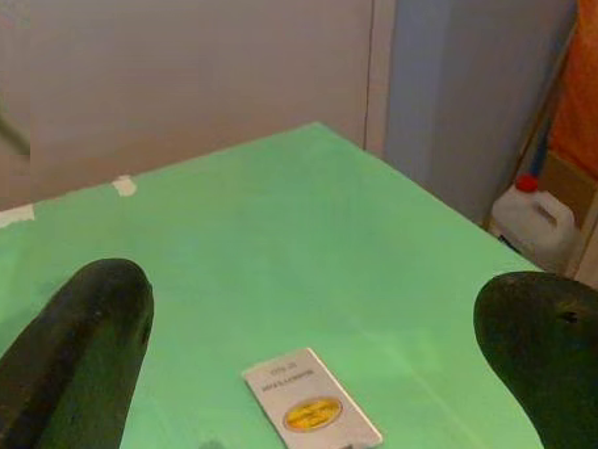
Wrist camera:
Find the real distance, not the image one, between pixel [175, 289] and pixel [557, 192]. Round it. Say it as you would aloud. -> Seventy-nine centimetres.
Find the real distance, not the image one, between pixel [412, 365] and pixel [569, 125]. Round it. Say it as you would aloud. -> Seventy-five centimetres.
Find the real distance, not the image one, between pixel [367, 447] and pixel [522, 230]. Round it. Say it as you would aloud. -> Seventy-six centimetres.
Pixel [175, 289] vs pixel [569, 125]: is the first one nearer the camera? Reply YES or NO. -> YES.
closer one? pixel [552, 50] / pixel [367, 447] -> Pixel [367, 447].
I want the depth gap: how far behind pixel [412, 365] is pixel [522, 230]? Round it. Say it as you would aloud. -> Sixty-one centimetres.
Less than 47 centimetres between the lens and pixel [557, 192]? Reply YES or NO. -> NO.
